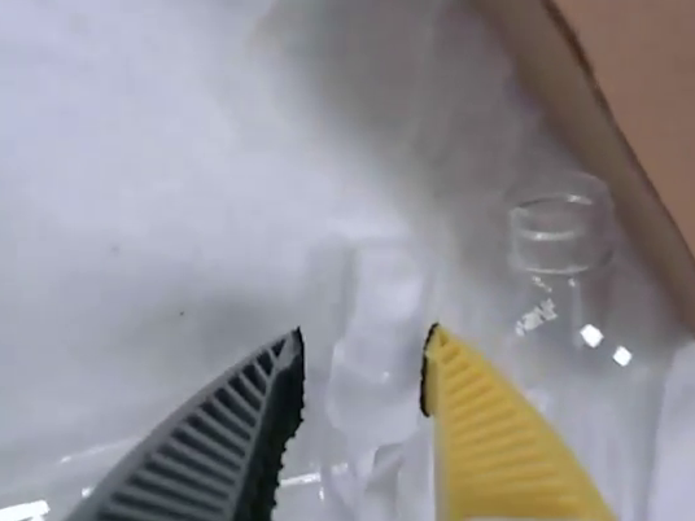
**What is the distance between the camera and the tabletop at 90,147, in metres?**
About 0.117m from the camera.

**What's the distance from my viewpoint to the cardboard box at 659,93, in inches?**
4.8in, roughly.

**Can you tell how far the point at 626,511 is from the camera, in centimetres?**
The depth is 18.9cm.

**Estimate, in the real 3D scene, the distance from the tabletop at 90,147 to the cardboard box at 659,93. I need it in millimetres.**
The distance is about 116mm.

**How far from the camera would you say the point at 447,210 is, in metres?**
Roughly 0.130m.

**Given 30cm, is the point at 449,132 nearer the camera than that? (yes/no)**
Yes

